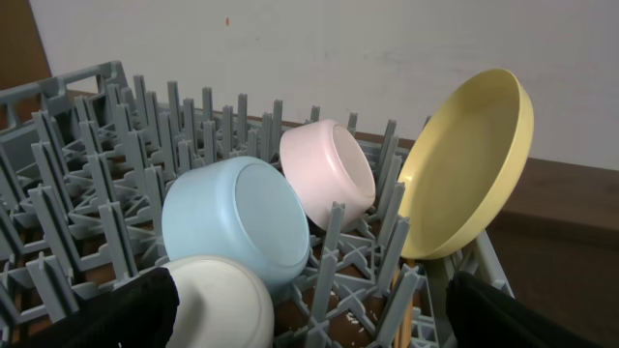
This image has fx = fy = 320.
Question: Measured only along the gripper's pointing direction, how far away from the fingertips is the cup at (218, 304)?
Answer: Roughly 0.6 in

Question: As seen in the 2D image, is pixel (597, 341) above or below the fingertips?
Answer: Below

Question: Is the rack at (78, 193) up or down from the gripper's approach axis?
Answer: Down

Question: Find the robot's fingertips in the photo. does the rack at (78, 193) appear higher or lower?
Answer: Higher

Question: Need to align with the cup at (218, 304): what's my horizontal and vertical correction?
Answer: Left by 1.4 in, down by 1.0 in

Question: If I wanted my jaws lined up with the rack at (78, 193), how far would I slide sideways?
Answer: Left by 10.1 in

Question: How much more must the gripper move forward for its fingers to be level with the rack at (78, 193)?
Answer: Roughly 8.9 in

